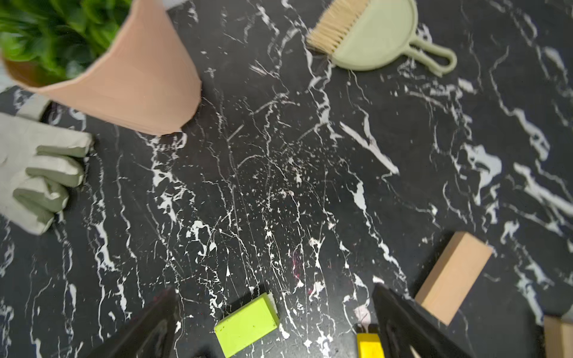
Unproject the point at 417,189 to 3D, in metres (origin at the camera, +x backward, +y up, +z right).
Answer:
(-0.209, -0.008, 0.145)

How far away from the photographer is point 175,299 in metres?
0.09

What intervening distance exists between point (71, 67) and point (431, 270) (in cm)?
35.3

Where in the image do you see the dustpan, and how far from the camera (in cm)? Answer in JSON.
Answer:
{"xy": [372, 38], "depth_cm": 23.6}

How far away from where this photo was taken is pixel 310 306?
20.6 cm

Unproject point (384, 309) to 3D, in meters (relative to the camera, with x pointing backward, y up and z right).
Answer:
(-0.086, -0.052, 0.046)

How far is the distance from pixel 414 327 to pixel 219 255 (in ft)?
0.66

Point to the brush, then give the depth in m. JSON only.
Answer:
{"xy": [334, 27], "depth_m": 0.244}

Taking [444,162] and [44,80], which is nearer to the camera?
[44,80]

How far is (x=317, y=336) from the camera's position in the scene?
0.20 meters

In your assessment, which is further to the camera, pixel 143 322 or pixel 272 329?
pixel 272 329

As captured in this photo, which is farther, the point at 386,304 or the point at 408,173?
the point at 408,173

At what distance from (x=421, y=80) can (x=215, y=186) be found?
0.874 feet

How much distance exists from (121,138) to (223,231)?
0.643 ft

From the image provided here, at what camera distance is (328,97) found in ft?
0.80

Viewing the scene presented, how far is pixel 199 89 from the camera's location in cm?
26.3

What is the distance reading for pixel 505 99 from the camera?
21.1cm

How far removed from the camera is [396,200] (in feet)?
0.69

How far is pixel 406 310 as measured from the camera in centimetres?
7.4
